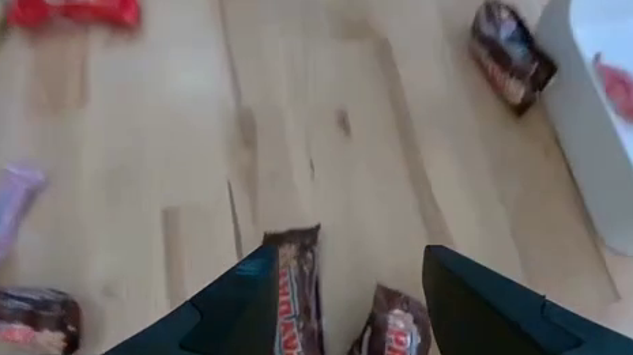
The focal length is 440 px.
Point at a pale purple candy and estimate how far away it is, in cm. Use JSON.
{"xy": [21, 180], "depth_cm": 27.5}
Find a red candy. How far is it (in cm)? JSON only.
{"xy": [87, 3], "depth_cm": 30.9}
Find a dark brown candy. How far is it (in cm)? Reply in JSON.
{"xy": [517, 67], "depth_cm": 29.6}
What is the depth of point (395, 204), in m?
0.29
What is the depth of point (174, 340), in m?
0.06
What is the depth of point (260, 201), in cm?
28.4
